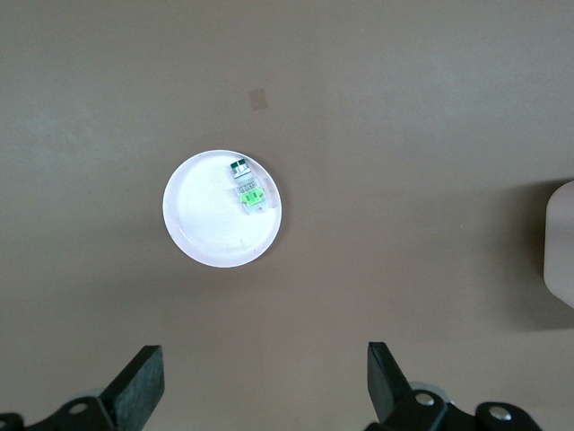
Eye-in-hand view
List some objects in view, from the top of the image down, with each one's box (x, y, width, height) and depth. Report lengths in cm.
white round plate: [163, 150, 119, 118]; 55.6 cm
small clear bottle: [230, 159, 39, 56]; 52.1 cm

